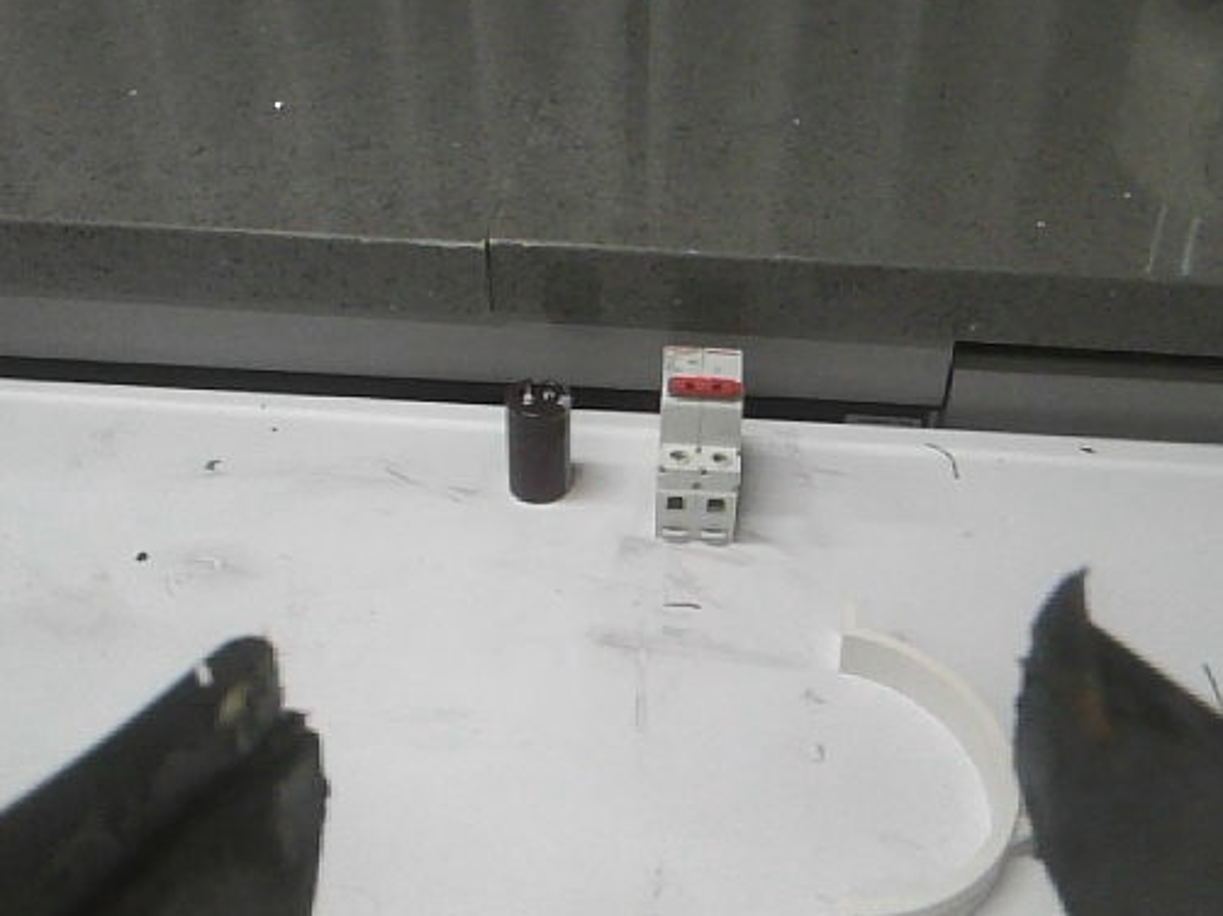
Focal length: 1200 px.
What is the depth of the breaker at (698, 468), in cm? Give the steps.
Real size ≈ 8.3 cm
Opposite edges: (695, 536), (706, 349)
Apparent size = √((706 - 695)² + (536 - 349)²) = 187 px
Distance = focal length · real size / apparent size = 1200 · 8.3 / 187 = 53.3 cm
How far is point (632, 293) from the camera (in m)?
0.57
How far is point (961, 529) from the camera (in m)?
0.55
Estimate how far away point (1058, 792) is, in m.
0.10
